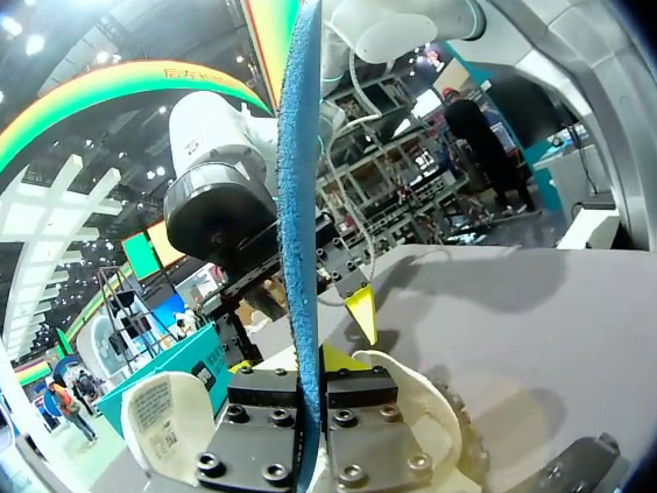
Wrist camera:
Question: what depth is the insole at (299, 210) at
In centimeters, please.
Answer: 6.5

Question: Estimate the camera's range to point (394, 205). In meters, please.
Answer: 2.405

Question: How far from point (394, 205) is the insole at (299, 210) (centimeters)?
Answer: 246.7

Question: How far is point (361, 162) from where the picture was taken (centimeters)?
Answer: 225.9

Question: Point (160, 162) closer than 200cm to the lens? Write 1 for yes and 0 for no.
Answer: 0

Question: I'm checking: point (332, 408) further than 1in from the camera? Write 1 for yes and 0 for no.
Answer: 1

